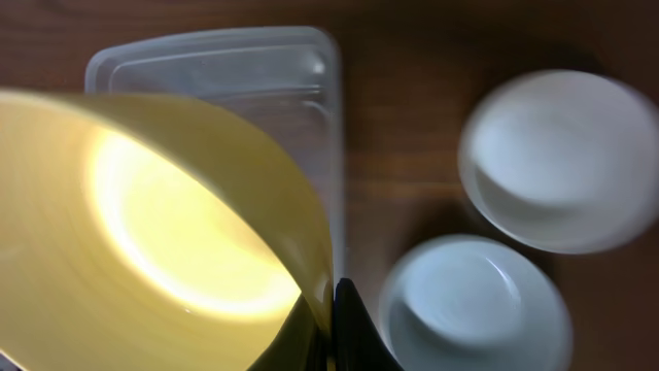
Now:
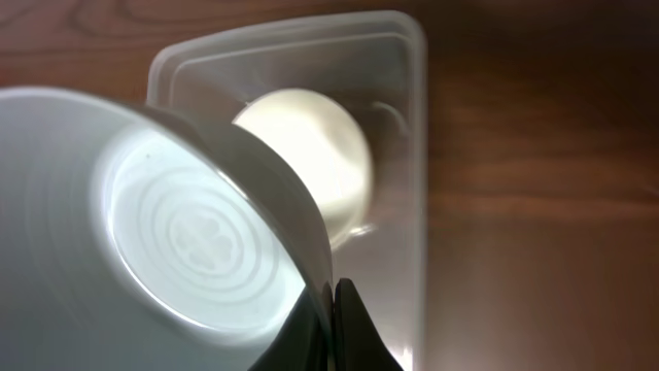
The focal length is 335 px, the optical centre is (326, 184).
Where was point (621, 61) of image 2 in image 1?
[491, 73]
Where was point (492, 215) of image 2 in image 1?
[399, 199]
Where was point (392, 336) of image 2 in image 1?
hidden
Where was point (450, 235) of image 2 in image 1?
[366, 217]
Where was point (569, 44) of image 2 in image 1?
[455, 57]
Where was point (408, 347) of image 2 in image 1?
hidden
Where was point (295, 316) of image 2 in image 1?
on the gripper
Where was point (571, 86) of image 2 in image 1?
[457, 91]
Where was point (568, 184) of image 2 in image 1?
[456, 172]
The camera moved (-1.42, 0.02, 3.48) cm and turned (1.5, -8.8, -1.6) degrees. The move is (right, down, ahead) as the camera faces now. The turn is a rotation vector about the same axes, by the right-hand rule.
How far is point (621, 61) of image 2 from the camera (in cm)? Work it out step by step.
In image 1: (491, 73)
Lens distortion: small
Corrected for the turn = (491, 73) rotated by (-1.5, 8.8, 1.6) degrees = (562, 78)
Disparity in x = 562 - 621 = -59 px
Pixels from centre = 562 - 326 = 236 px
Depth = (focal length * move right - pixels from centre * move ahead) / disparity = (335 * (-1.42) - 236 * 3.48) / (-59) = (-475.7 - 821.28) / (-59) = -1296.98 / (-59) = 22.0 cm
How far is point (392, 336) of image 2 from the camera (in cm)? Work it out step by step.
In image 1: hidden, so can't triangulate
Depth: about 26.0 cm
